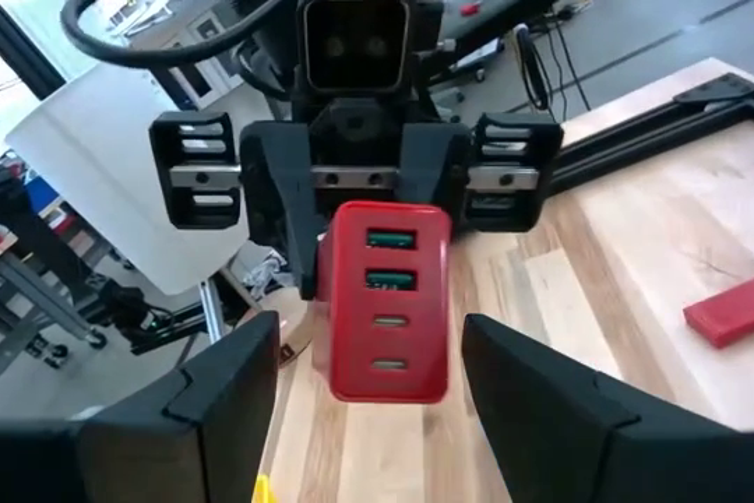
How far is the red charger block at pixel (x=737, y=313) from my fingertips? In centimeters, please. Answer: about 38.1 centimeters
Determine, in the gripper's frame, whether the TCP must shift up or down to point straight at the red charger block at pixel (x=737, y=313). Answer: down
